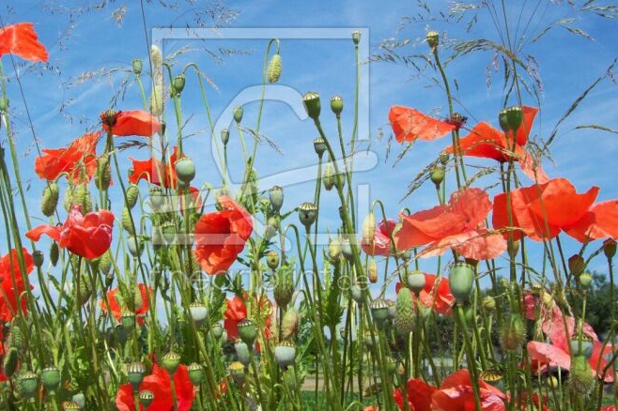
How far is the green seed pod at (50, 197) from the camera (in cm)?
53.4
